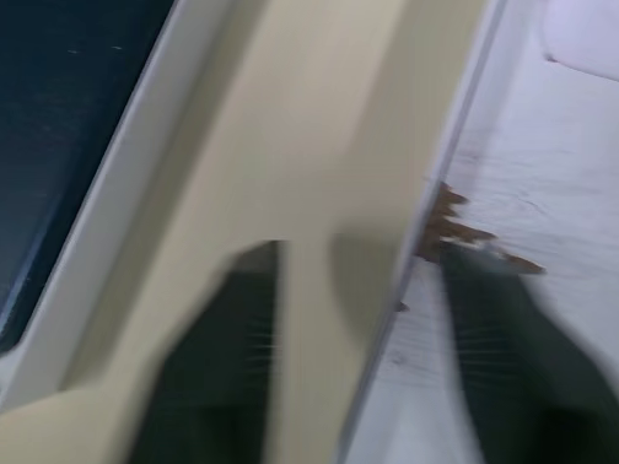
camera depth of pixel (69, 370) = 12.9 cm
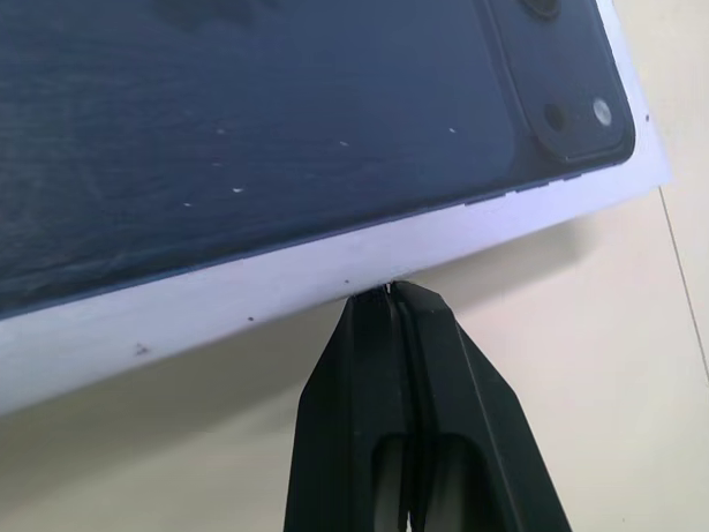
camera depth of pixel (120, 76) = 6.9 cm
